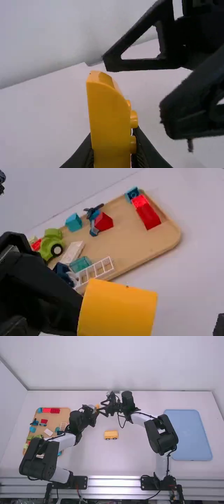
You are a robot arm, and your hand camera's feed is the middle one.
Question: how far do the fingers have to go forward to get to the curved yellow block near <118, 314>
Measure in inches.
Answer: 0.3 in

